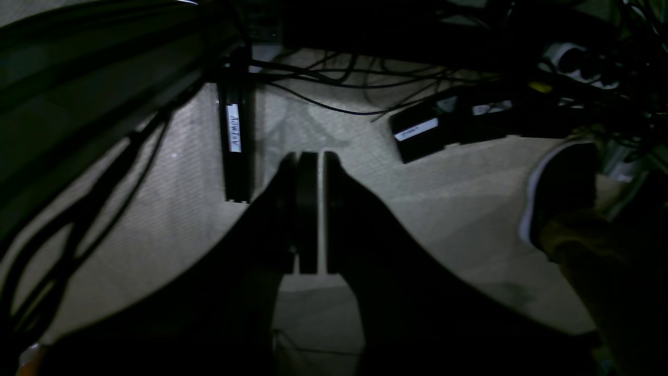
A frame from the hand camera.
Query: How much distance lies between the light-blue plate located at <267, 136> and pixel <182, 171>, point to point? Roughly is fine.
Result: I'd need a view that shows the light-blue plate, and this one doesn't.
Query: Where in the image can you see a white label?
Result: <235, 128>
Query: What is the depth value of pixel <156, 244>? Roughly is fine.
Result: ~74 cm
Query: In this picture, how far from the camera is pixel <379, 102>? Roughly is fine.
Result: ~55 cm
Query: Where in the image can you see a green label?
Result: I don't see any green label in this image.
